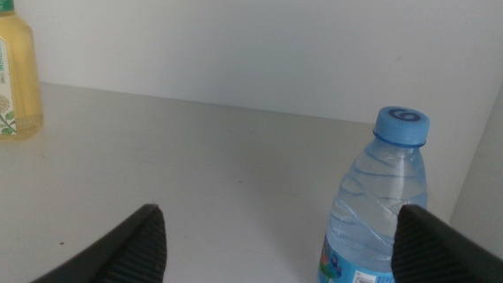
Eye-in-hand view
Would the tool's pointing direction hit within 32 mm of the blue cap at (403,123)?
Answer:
no
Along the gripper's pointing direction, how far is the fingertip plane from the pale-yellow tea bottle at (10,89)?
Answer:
That'd be 33.7 cm.
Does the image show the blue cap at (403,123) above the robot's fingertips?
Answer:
Yes.
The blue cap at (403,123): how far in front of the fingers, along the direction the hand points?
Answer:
Around 11.9 cm forward.
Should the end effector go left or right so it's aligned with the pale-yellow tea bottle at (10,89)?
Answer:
Left, judging by the image.
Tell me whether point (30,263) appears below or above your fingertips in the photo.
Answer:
In the photo, point (30,263) is below the fingertips.
